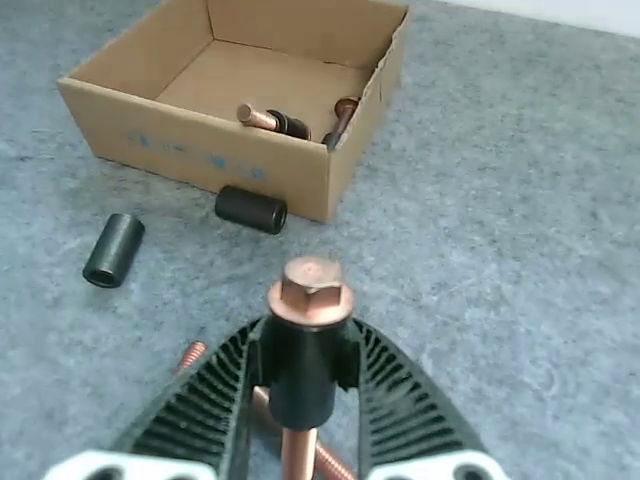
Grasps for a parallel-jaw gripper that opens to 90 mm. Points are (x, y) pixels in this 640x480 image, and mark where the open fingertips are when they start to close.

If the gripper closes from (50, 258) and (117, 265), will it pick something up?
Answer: No

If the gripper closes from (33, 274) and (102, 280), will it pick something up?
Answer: No

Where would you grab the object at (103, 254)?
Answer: [[79, 253], [158, 257]]

